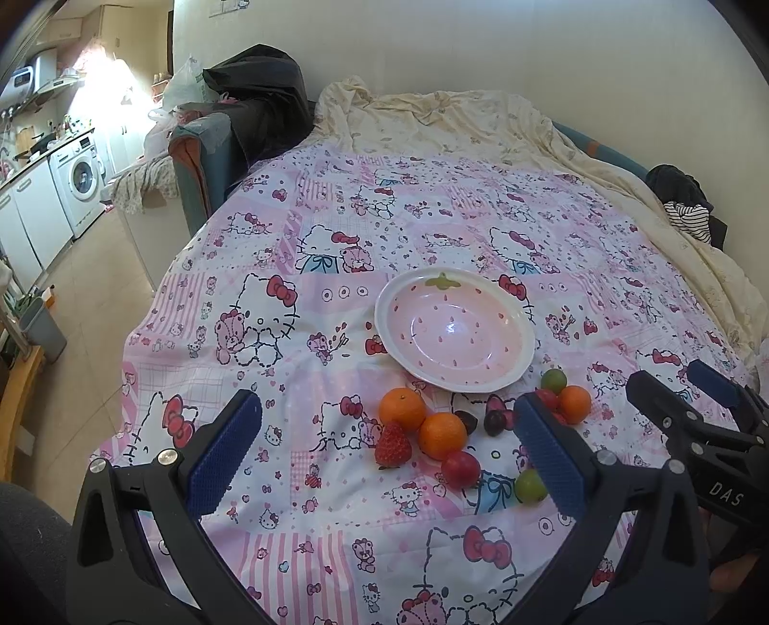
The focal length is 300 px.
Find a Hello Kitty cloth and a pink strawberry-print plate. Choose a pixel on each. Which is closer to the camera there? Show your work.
Hello Kitty cloth: pixel (265, 305), depth ≈ 33.4 cm
Pink strawberry-print plate: pixel (450, 326), depth ≈ 37.3 cm
Compare the depths: 33.4 < 37.3
Closer: Hello Kitty cloth
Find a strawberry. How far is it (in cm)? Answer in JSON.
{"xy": [393, 448], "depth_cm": 22.6}
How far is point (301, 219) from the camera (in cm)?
47.1
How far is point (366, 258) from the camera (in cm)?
41.6
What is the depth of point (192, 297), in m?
0.323
